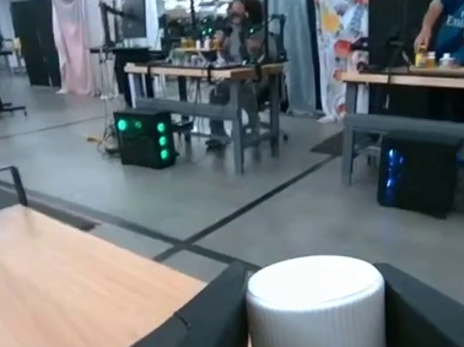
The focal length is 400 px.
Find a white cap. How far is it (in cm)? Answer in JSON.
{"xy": [317, 314], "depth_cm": 7.8}
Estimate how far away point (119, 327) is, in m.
0.182
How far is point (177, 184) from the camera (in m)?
2.685
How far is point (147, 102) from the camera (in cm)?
311.6
